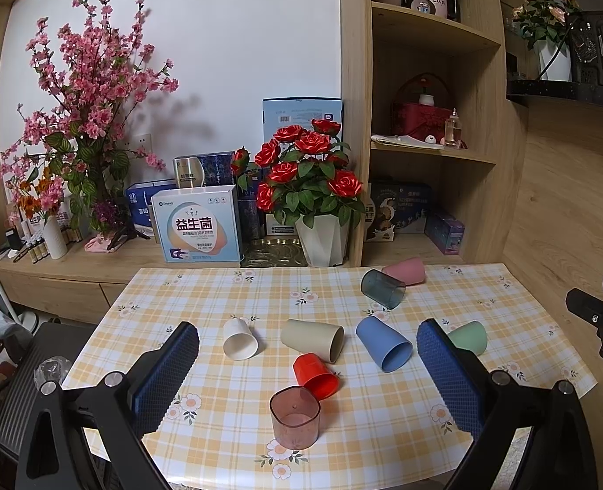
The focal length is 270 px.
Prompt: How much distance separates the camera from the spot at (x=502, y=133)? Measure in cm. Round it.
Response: 59 centimetres

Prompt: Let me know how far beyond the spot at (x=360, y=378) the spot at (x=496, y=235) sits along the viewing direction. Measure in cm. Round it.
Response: 30 centimetres

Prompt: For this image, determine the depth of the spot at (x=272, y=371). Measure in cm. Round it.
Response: 46 centimetres

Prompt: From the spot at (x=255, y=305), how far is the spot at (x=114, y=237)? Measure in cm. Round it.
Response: 78 centimetres

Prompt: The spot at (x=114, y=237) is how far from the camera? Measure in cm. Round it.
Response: 96 centimetres

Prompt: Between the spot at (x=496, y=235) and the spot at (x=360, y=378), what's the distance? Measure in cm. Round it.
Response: 68 centimetres

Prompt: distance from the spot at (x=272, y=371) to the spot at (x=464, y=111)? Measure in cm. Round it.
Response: 99 centimetres

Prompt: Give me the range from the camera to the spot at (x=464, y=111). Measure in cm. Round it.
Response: 74 centimetres

